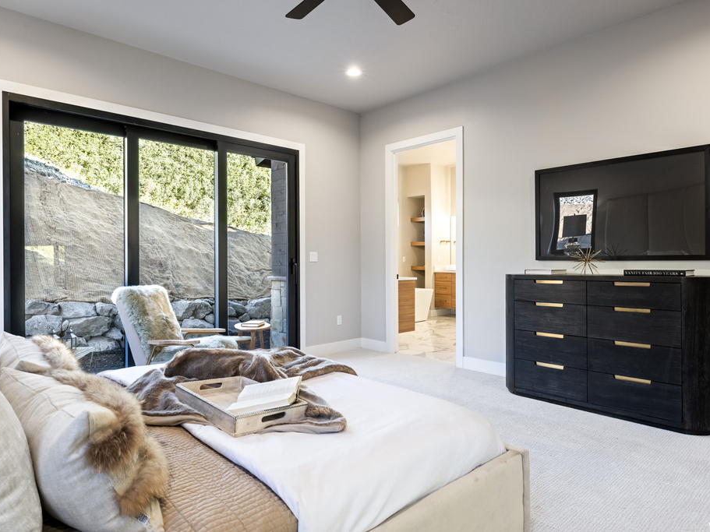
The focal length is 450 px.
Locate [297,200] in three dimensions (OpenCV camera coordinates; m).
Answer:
(-0.63, -0.71, 4.84)

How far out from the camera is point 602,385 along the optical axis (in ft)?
10.1

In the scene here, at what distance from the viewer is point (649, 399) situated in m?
2.86

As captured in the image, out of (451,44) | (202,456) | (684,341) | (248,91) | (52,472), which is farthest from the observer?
(248,91)

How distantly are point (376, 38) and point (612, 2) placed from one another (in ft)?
5.50

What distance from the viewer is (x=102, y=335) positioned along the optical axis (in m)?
3.57

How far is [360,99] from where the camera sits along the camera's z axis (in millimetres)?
5005

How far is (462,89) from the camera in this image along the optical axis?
447cm

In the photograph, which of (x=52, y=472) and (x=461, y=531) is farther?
(x=461, y=531)

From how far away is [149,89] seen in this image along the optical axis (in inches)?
149

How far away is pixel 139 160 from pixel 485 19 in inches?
117

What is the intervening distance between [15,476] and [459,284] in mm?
4051

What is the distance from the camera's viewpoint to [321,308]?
507 centimetres

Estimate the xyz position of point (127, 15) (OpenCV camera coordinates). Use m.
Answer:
(-1.64, -1.80, 3.20)

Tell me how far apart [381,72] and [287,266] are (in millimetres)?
2152

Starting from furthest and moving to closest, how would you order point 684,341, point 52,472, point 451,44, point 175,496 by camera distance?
1. point 451,44
2. point 684,341
3. point 175,496
4. point 52,472

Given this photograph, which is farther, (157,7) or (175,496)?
(157,7)

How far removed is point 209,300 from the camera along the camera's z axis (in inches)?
164

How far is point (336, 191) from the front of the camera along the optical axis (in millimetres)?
5220

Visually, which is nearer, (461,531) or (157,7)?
(461,531)

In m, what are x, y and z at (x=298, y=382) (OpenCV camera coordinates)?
(-0.20, 0.42, 1.60)

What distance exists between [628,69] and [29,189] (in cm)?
456

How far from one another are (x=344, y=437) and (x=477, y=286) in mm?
3267
